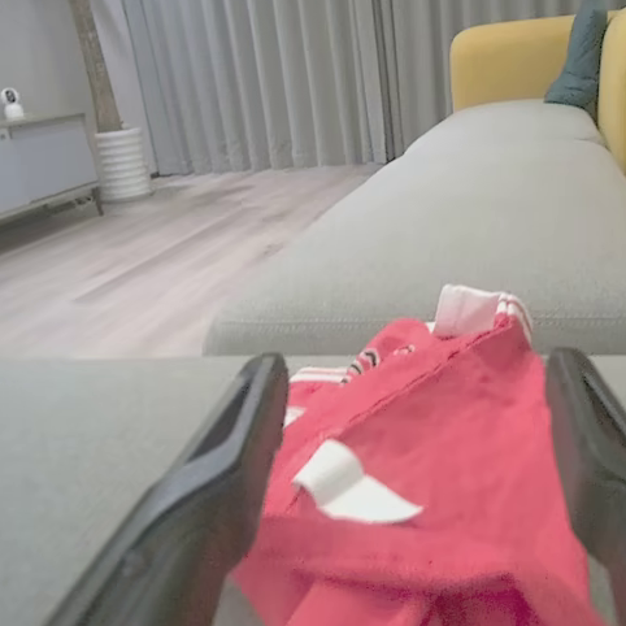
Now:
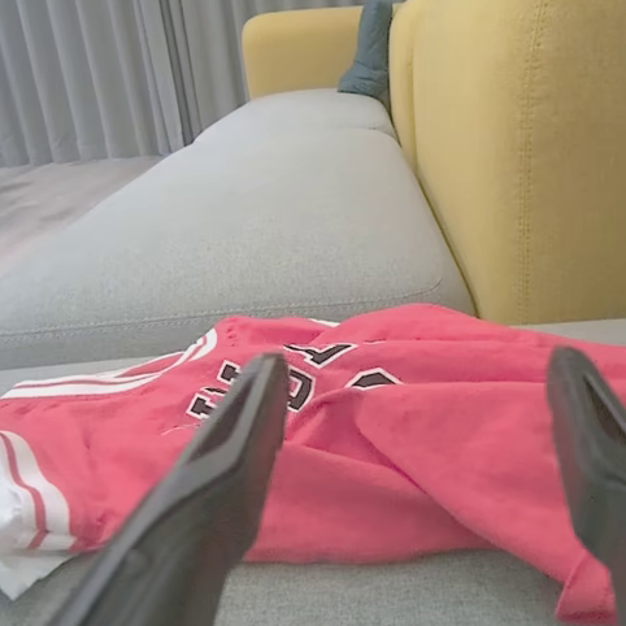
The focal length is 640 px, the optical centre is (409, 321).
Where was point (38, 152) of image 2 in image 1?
[259, 159]
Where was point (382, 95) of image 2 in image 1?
[590, 105]
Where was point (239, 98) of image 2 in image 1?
[441, 108]
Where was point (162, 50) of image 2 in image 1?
[373, 64]
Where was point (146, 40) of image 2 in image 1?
[359, 56]
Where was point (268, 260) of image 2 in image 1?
[502, 269]
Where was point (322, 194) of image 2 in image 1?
[547, 205]
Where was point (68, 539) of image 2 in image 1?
hidden
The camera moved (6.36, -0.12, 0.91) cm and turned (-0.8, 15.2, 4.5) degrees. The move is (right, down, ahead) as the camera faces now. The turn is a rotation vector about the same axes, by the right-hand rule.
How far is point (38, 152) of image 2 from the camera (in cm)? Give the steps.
Same point in image 1: (259, 159)
Lens distortion: small
Without the rotation = (259, 159) rotated by (0.8, -15.2, -4.5) degrees = (47, 152)
Parallax in x = 47 - 38 = 9 px, too small to triangulate
Depth by eye ≈ 362.0 cm
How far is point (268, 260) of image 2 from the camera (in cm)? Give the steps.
Same point in image 1: (502, 269)
Lens distortion: small
Without the rotation = (502, 269) rotated by (0.8, -15.2, -4.5) degrees = (327, 260)
Parallax in x = 327 - 268 = 59 px
Pixels from centre = 327 - 409 = -82 px
Depth = (focal length * move right - pixels from centre * move ahead) / parallax = (640 * 6.36 - (-82) * 0.91) / 59 = (4070.4 - (-74.62)) / 59 = 4145.02 / 59 = 70.3 cm
